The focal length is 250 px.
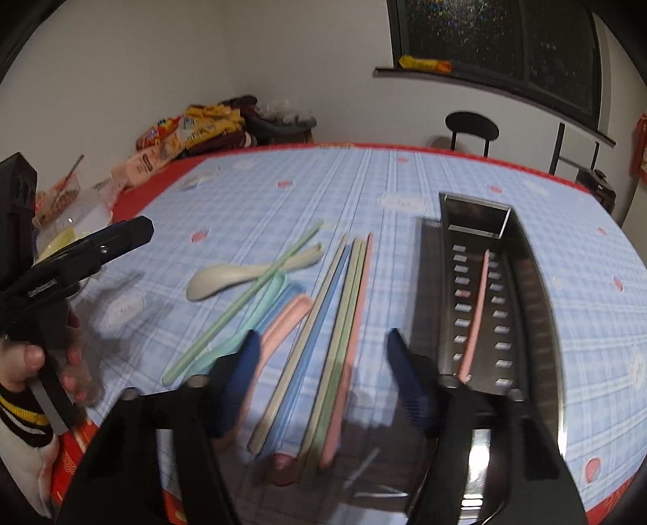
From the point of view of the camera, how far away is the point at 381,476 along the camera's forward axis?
0.108 meters

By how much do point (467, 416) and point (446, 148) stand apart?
4.384 feet

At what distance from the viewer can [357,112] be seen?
1051 mm

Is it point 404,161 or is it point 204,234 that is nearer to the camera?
point 204,234

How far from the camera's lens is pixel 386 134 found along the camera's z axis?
1.099m

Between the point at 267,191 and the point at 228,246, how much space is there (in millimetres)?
135

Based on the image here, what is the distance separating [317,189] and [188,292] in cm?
23.5

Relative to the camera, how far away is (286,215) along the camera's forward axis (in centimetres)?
31.7

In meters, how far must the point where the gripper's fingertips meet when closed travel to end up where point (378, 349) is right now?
0.064

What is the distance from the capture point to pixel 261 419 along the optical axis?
0.142 m

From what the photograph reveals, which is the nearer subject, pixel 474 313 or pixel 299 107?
pixel 474 313

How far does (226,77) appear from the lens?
0.953m

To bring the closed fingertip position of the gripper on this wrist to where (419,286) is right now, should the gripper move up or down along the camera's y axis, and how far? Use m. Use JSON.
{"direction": "up", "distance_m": 0.021}

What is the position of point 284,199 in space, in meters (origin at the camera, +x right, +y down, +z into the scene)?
(-0.055, -0.101, 0.349)

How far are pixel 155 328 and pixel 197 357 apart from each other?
0.226 feet

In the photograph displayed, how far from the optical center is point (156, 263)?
10.96 inches

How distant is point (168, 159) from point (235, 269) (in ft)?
2.312

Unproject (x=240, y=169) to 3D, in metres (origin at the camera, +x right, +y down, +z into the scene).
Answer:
(-0.169, -0.206, 0.471)

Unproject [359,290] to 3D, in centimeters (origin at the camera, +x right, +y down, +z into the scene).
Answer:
(3.2, 1.9, 21.0)

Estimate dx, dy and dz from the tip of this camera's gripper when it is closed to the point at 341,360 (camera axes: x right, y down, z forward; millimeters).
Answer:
(13, 28, 38)

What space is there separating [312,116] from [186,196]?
0.859 metres

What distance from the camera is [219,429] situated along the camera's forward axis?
0.204ft

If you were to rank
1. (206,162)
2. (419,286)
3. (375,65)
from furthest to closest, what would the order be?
(375,65) > (206,162) > (419,286)

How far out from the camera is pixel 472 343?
15.8 centimetres

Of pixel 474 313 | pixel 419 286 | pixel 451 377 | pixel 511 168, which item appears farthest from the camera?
pixel 511 168

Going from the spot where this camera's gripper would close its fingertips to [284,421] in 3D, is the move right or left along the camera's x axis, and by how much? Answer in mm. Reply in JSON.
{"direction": "left", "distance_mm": 25}

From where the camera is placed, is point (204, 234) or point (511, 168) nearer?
point (204, 234)
